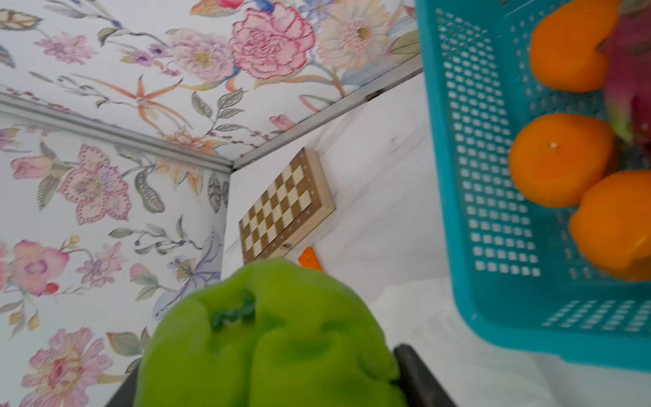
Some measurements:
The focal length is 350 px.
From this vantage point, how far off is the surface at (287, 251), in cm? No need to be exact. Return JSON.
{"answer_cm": 63}
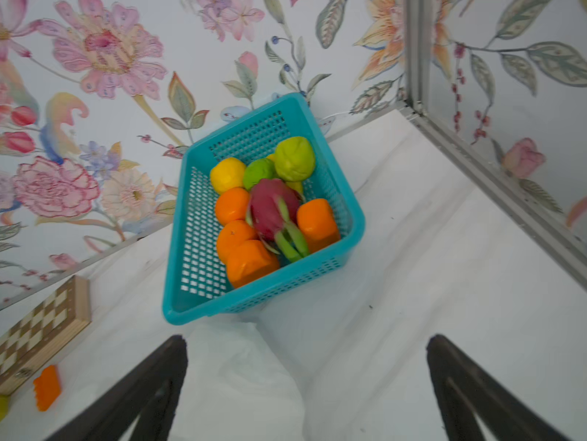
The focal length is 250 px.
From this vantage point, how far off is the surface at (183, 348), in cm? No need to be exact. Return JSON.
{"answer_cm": 10}
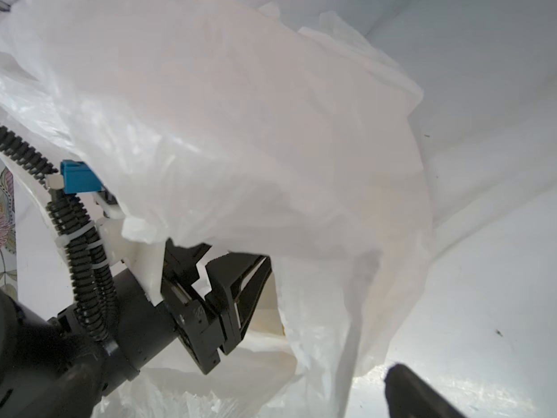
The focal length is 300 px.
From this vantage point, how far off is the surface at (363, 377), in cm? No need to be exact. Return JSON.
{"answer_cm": 29}
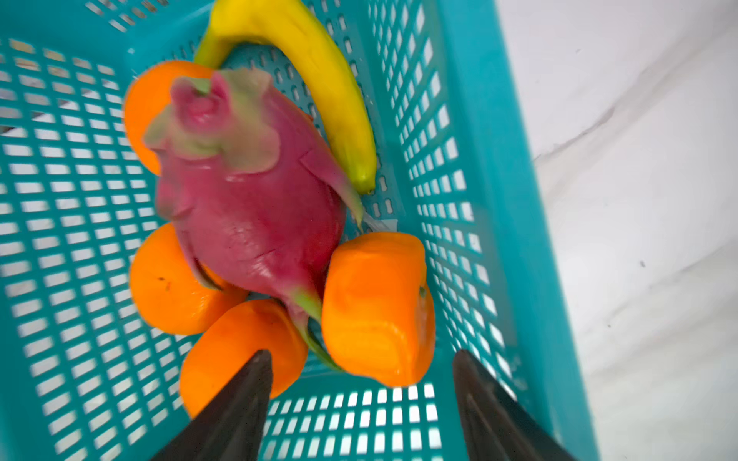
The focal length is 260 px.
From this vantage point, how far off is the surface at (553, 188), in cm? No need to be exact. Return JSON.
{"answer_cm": 16}
